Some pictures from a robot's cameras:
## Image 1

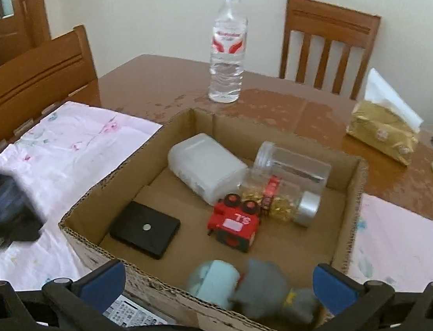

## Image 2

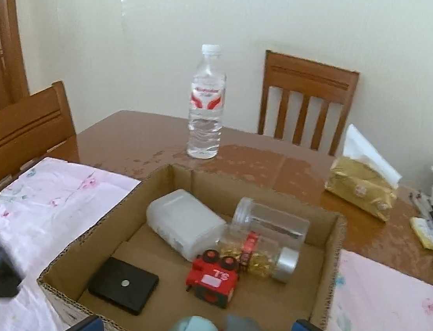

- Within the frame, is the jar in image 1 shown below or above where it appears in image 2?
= above
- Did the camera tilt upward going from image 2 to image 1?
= no
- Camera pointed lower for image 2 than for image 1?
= no
